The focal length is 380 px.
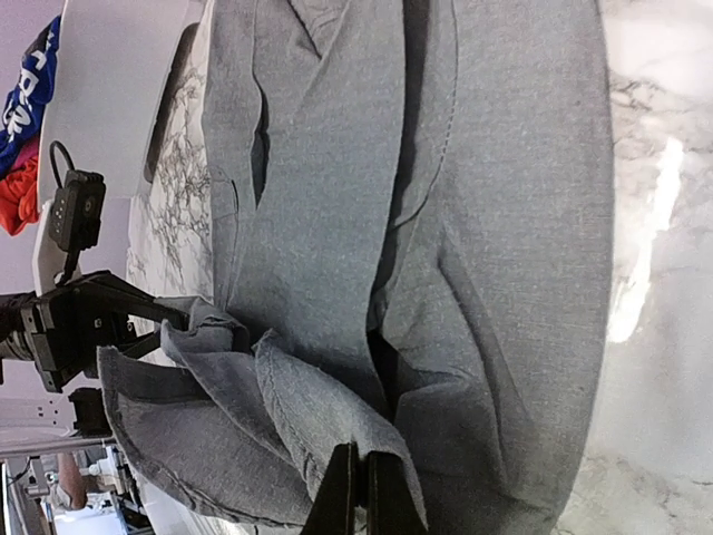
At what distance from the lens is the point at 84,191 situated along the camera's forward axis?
210 mm

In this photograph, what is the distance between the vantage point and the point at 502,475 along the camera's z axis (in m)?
0.122

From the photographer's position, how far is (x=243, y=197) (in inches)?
10.07

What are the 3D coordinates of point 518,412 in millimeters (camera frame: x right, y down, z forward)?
(60, 52, 120)

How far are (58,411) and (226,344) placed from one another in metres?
0.509

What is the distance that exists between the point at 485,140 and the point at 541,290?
57 millimetres

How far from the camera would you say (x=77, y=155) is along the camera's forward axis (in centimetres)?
38.6

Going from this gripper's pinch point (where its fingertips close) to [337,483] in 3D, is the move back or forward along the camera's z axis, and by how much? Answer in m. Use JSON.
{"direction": "back", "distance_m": 0.021}

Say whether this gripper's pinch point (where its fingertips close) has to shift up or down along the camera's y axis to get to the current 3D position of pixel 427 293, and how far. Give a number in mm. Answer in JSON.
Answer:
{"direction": "up", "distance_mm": 41}

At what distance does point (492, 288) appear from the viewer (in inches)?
5.04

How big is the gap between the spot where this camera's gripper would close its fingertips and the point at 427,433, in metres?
0.061

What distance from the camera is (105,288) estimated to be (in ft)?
0.746

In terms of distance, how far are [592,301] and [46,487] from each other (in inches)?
50.22

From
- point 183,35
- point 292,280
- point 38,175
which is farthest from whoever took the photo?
point 183,35

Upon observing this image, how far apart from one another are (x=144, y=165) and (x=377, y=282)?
1.483 ft

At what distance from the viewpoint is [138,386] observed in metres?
0.161

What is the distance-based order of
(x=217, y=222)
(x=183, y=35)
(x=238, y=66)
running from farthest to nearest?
1. (x=183, y=35)
2. (x=217, y=222)
3. (x=238, y=66)

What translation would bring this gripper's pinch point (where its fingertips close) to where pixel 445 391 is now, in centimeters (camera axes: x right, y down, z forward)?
(3.7, -0.3, 4.6)

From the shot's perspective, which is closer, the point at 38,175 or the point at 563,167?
the point at 563,167

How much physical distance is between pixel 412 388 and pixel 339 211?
87 millimetres

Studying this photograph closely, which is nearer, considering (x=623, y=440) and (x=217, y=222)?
(x=623, y=440)

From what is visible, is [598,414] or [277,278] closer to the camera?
[598,414]

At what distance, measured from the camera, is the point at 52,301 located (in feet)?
0.635

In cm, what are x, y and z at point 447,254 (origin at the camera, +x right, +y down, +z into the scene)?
(3.8, -0.4, 14.2)

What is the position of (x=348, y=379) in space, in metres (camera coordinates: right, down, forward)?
(0.000, 0.054, 0.178)

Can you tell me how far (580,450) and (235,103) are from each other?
0.287 meters

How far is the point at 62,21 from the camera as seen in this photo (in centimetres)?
26.8
